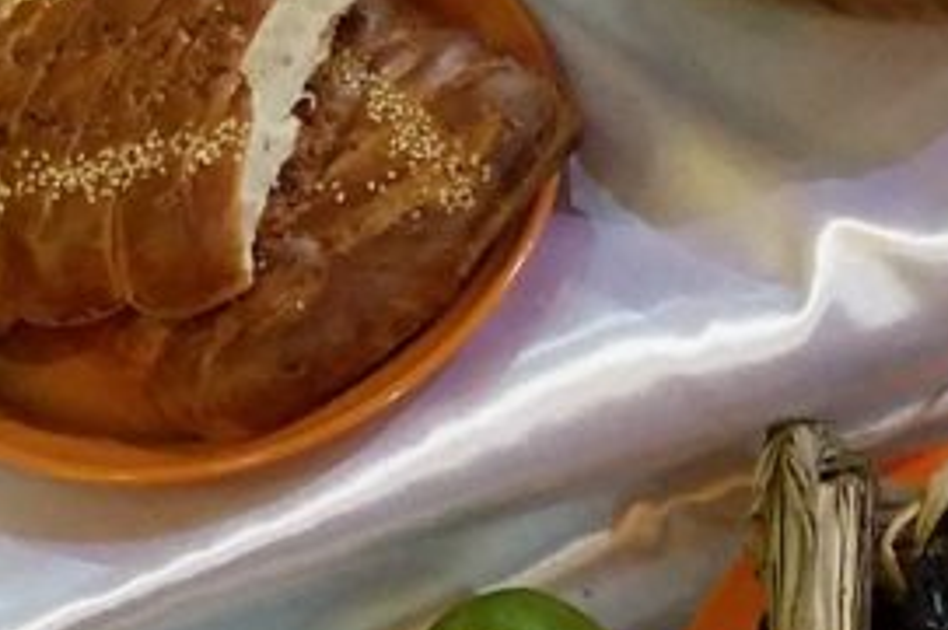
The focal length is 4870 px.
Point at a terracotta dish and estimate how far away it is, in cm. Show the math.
Position in the image: (103, 404)
Edge pixels: (40, 474), (547, 47)
Span in pixels = sqrt((547 - 40)^2 + (474 - 47)^2) = 663 px
Actual span ≈ 19.6 cm
Depth = focal length * actual span / span in pixels = 4870 * 19.6 / 663 = 144.0 cm
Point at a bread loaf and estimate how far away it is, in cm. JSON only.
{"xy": [57, 141], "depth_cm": 141.3}
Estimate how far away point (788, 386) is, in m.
1.42
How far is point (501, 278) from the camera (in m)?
1.41
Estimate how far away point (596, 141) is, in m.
1.47
